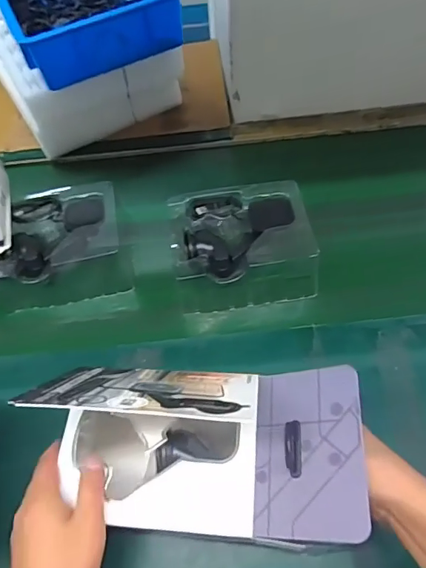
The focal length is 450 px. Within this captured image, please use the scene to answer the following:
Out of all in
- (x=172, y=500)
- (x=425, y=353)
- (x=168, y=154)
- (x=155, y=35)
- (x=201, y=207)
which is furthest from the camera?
(x=168, y=154)

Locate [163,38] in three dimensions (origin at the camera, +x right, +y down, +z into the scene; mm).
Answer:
(-84, -411, 768)

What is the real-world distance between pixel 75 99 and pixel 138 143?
137 millimetres

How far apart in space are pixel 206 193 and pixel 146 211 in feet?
0.491

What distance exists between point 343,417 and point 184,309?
29.7 cm

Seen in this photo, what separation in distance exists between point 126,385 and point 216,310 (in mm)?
253

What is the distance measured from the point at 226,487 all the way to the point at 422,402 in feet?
0.901

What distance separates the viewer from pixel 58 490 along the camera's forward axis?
0.414m

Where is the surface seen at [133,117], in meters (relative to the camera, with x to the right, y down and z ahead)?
(-0.153, -0.319, 0.877)

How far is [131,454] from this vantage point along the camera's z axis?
50.0cm

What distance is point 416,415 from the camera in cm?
54.2

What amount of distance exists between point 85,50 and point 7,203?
0.904ft

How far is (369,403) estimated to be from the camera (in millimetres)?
552

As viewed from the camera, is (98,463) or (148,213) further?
(148,213)

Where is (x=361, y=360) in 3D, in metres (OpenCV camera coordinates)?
(0.190, 0.097, 0.576)

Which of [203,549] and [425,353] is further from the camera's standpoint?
[425,353]

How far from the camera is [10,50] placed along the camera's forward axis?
82.9 cm

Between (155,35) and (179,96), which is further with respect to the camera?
(179,96)

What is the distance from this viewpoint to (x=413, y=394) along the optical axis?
553mm

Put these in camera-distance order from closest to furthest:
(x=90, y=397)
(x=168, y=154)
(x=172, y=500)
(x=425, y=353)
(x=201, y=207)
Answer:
1. (x=90, y=397)
2. (x=172, y=500)
3. (x=425, y=353)
4. (x=201, y=207)
5. (x=168, y=154)

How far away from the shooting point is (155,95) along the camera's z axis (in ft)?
2.825

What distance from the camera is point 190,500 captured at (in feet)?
1.400

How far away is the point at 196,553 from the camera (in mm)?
465
